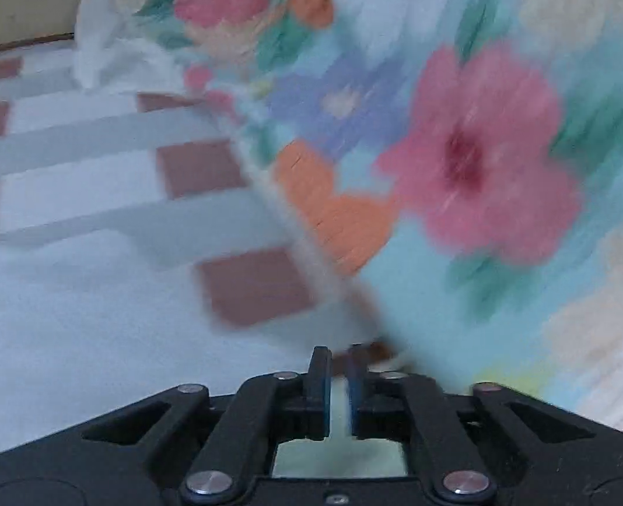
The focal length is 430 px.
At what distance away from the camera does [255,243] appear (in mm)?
296

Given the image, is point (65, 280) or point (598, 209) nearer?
point (598, 209)

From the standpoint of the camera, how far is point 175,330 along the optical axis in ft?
0.79

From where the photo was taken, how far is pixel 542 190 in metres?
0.22

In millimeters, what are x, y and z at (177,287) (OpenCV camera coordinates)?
(-83, 21, 260)

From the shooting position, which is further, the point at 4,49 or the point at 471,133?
the point at 4,49

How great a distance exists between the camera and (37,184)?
0.29m

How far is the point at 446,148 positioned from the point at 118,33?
1.391ft

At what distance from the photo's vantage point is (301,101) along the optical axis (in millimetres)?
360

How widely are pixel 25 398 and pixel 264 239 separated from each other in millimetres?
188

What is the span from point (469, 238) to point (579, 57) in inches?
5.08

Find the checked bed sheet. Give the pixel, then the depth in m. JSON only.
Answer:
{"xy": [69, 188], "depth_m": 0.296}

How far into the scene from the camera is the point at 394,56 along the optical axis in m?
0.34

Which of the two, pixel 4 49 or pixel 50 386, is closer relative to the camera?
pixel 50 386

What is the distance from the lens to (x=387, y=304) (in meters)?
0.24

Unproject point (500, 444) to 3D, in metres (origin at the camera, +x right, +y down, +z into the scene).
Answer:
(0.034, 0.035, 0.068)

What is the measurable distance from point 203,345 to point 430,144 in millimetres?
204

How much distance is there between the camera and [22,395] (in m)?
0.19
